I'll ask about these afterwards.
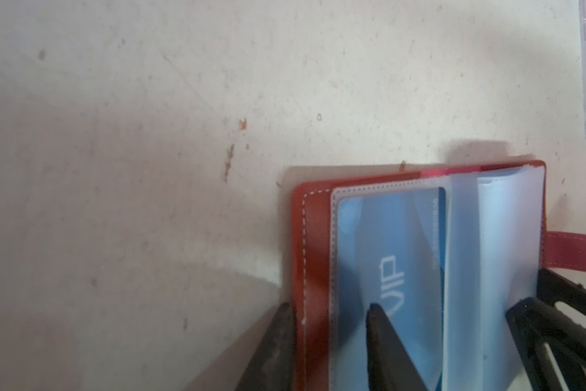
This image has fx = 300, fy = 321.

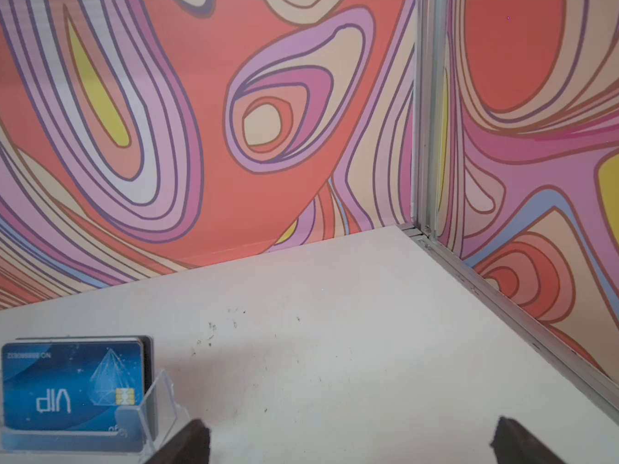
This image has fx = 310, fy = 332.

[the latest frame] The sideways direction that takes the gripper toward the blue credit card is left.
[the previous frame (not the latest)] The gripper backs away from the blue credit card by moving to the left.
